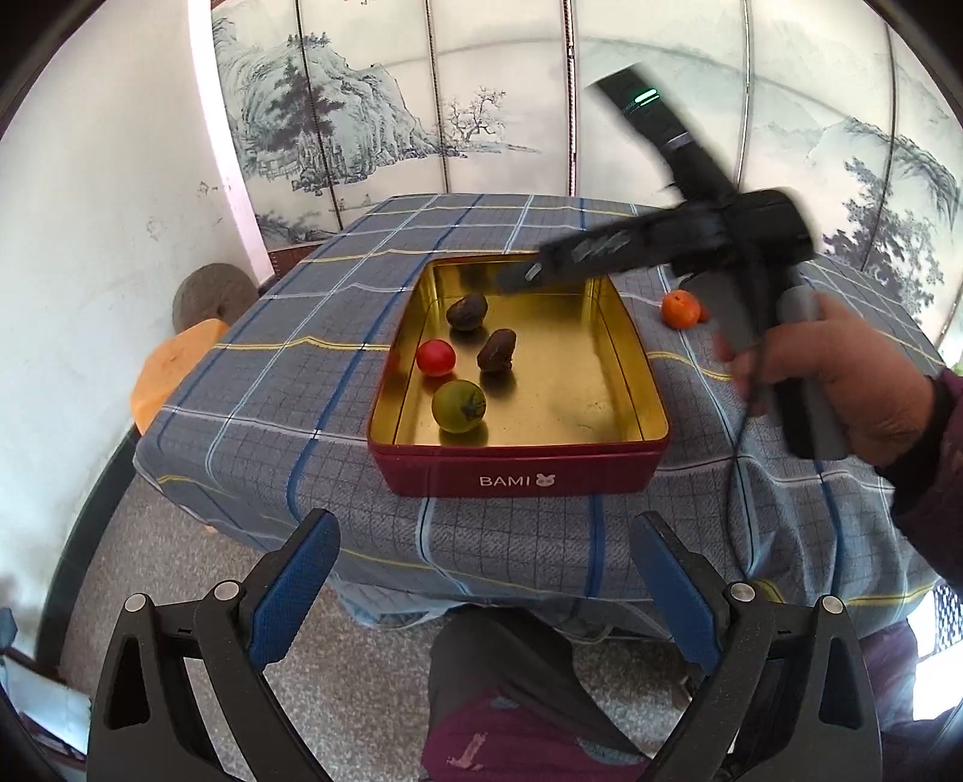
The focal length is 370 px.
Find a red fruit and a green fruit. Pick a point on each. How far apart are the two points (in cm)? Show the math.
Red fruit: pixel (436, 357), depth ~ 28.3 cm
Green fruit: pixel (459, 400), depth ~ 24.0 cm
Difference across the image ~ 4.0 cm
Depth difference = 28.3 - 24.0 = 4.3 cm
Total distance = sqrt(difference across the image**2 + depth difference**2) = sqrt(4.0**2 + 4.3**2) = 5.9 cm
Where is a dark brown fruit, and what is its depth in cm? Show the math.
Position in the image: (469, 310)
Edges: (450, 324), (487, 302)
Size in pixels = sqrt((487 - 450)**2 + (324 - 302)**2) = 43 px
Actual size ~ 3.9 cm
Distance = focal length * actual size / size in pixels = 370 * 3.9 / 43 = 33.6 cm
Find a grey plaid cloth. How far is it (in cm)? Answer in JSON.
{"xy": [259, 441], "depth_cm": 26.7}
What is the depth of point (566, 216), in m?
0.567
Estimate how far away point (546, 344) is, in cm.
32.2
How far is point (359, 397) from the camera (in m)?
0.296
